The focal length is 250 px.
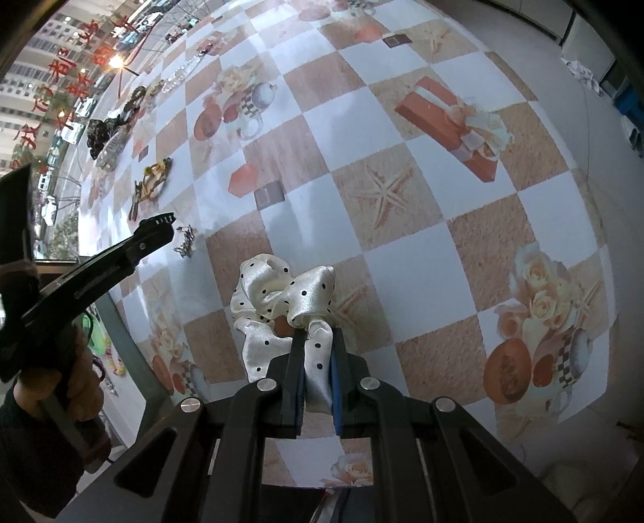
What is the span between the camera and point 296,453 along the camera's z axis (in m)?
0.185

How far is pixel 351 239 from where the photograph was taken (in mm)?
171

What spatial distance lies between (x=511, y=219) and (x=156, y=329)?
0.359m

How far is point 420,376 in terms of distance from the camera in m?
0.154

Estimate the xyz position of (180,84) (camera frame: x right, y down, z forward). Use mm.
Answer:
(-203, -287, 249)

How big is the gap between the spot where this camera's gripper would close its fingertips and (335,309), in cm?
4.9

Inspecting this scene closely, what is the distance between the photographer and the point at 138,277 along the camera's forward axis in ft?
0.843

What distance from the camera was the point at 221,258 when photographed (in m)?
0.209

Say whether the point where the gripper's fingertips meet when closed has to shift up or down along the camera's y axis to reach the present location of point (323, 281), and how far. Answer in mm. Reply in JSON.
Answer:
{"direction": "up", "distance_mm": 33}

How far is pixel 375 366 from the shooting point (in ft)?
0.541

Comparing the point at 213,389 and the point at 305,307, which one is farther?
the point at 213,389

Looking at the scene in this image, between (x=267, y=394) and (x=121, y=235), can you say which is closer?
(x=267, y=394)

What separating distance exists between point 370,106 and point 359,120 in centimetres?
1.8

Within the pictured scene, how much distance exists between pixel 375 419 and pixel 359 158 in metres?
0.168

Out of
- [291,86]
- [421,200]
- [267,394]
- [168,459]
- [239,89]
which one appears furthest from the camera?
[239,89]

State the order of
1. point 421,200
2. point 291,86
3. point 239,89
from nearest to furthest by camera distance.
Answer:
point 421,200
point 291,86
point 239,89

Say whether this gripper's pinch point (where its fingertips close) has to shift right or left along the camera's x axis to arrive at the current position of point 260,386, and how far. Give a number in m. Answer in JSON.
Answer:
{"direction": "left", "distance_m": 0.019}

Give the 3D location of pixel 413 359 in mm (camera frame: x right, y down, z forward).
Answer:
(68, 59, 156)

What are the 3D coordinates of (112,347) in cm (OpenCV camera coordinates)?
(-31.9, 11.5, 28.1)

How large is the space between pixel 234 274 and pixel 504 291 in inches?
8.30

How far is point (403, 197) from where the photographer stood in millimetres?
159

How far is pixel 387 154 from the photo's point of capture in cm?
16.1

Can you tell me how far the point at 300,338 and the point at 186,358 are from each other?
18.7 centimetres

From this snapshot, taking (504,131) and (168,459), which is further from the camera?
(504,131)

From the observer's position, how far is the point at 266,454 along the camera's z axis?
19.5 cm

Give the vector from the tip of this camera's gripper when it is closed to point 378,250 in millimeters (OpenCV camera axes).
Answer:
(42, -53, 36)

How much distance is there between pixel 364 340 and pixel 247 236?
12.4 centimetres
